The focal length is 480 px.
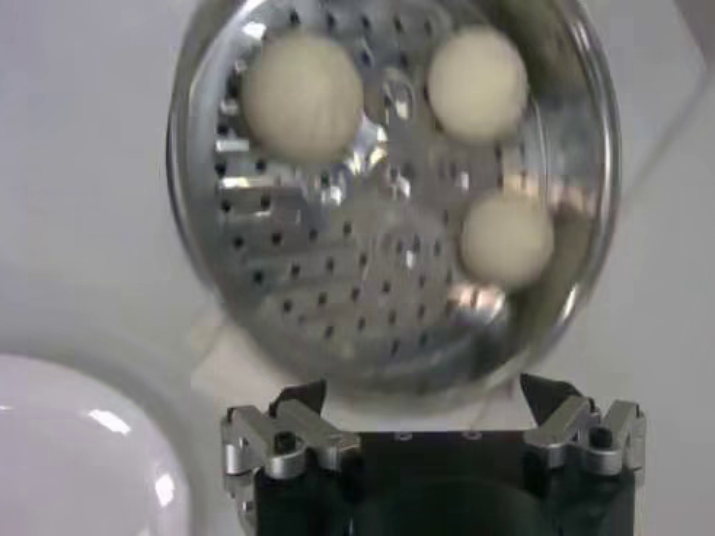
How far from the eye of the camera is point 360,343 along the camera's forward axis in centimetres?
35.2

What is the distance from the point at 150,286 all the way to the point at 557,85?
0.375 metres

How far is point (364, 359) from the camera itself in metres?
0.353

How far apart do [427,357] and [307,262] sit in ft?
0.379

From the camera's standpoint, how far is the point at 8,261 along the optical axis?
400 millimetres

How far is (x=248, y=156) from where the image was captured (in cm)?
31.2

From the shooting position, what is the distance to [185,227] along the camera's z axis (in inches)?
11.22

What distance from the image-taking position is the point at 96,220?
16.48 inches

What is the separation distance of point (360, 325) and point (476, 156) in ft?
0.514

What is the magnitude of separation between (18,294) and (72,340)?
52 mm

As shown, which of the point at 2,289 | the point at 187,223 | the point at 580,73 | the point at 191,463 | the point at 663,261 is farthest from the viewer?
the point at 663,261

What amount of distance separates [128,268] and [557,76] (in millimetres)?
382

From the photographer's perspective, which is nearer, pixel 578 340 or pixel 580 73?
pixel 580 73

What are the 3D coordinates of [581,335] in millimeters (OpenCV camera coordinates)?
(271, 82, 554)

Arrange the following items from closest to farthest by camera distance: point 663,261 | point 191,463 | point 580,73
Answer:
point 580,73 → point 191,463 → point 663,261

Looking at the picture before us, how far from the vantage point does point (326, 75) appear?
0.278 meters

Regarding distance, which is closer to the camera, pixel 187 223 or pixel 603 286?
pixel 187 223

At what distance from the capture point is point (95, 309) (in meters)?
0.424

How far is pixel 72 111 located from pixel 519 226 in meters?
0.364

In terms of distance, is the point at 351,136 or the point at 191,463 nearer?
the point at 351,136

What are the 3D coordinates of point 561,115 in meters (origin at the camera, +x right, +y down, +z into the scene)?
(0.158, -0.118, 0.360)

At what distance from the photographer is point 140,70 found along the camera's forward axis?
1.382 ft

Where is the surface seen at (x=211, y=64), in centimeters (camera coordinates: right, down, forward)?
(-8.4, -11.7, 28.8)
